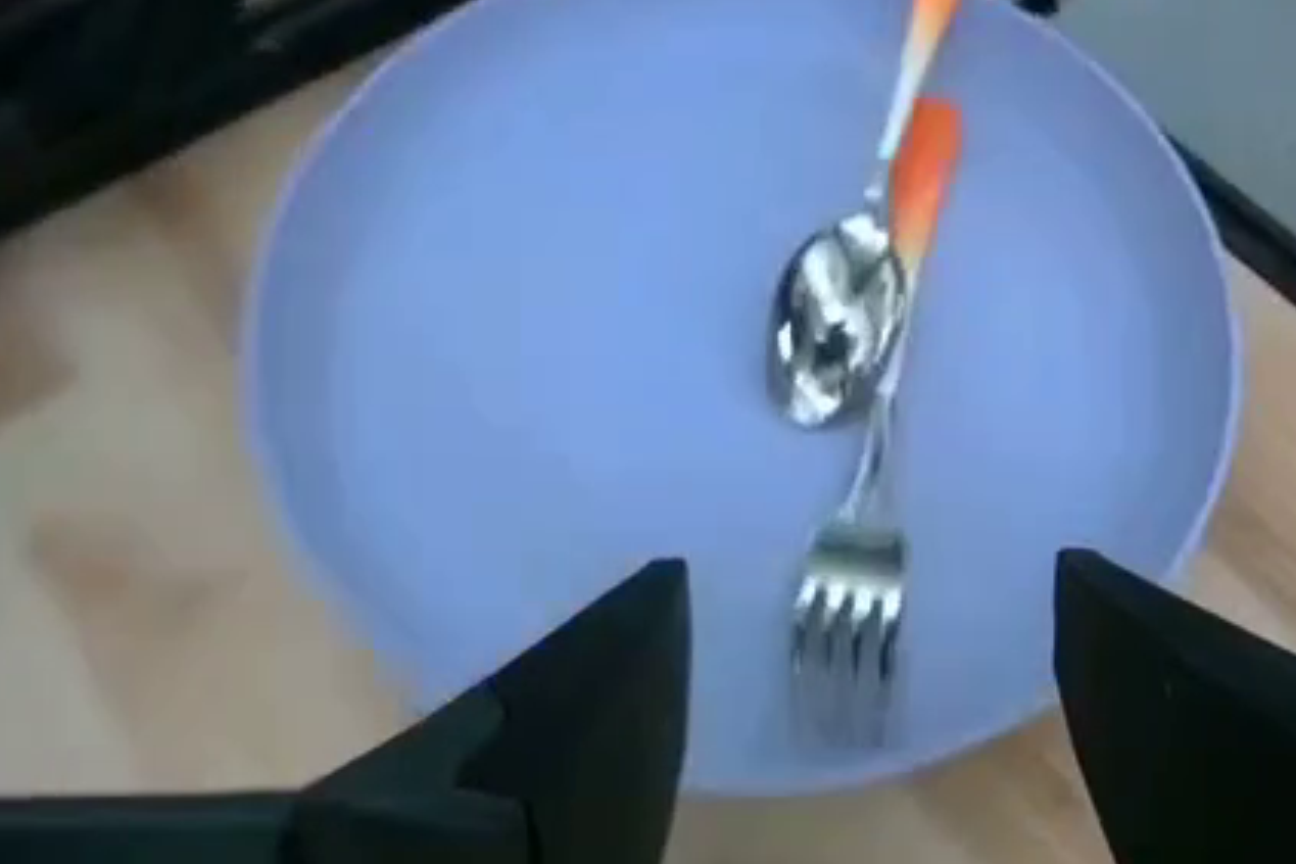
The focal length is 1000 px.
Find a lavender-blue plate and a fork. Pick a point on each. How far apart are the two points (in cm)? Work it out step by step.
Lavender-blue plate: pixel (553, 390), depth ≈ 26.3 cm
Fork: pixel (853, 595), depth ≈ 23.4 cm
Difference across the image ≈ 9.2 cm
Depth difference = 26.3 - 23.4 = 2.9 cm
Distance = √(difference across the image² + depth difference²) = √(9.2² + 2.9²) = 9.6 cm
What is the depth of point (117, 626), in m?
0.234
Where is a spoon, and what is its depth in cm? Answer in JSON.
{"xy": [841, 341], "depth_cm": 25.7}
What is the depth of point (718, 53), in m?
0.315
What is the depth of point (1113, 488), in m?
0.248
